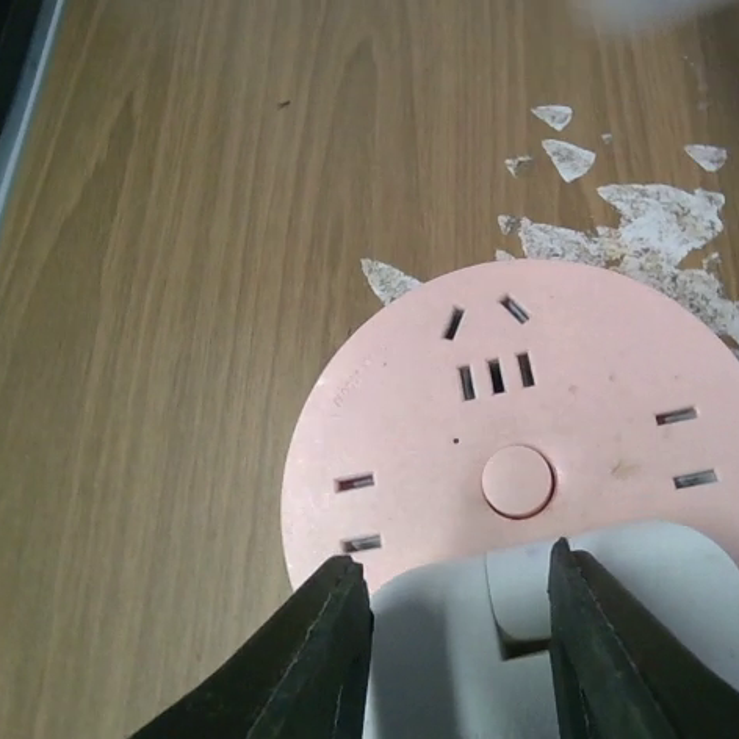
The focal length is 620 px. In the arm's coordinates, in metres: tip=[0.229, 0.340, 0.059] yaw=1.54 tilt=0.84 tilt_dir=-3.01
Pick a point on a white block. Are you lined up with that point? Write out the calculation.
White block: pixel (439, 658)
Spot straight below the gripper: (461, 588)
Error right in the image ≈ -0.004 m
Error up in the image ≈ -0.010 m
Image right, in the arm's axes = (cos(yaw), sin(yaw)) = (cos(1.54), sin(1.54)) = (0.031, 1.000)
Image up, in the arm's axes = (-sin(yaw), cos(yaw)) = (-1.000, 0.031)
Move = error right × image right + error up × image up = -0.004 × (0.031, 1.000) + (-0.010) × (-1.000, 0.031) = (0.010, -0.004) m
Target = tip + move = (0.229, 0.340) + (0.010, -0.004) = (0.239, 0.336) m
Distance to move = √(0.010² + (-0.004)²) = 0.011 m
Lined up (within 0.02 m)? 0.011 < 0.02, so yes
